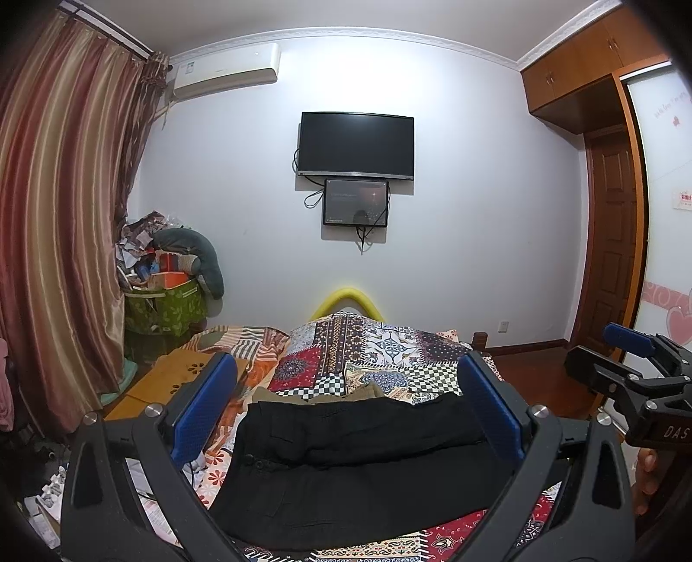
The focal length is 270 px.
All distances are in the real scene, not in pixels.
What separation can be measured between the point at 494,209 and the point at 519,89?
119.4 cm

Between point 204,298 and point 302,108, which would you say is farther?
point 204,298

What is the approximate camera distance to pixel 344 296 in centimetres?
176.7

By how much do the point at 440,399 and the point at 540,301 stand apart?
191.8cm

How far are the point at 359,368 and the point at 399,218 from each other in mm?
1161

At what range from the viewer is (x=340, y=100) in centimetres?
152.1

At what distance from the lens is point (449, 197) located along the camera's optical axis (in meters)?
1.67

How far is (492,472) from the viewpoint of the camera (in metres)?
0.33

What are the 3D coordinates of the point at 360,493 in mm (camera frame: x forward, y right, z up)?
(323, 21, -342)

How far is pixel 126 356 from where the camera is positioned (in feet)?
4.38

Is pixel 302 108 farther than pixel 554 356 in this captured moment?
No

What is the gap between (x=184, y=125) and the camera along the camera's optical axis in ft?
4.99

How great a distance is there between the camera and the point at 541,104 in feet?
4.37

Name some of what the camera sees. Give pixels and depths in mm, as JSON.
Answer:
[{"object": "patchwork bedspread", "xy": [368, 350], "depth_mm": 871}]

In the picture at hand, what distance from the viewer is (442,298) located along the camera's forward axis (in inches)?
71.68

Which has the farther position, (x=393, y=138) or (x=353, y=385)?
(x=393, y=138)

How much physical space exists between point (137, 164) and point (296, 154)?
4.392 feet

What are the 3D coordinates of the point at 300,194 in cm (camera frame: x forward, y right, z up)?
(165.9, -30.5, 54.9)
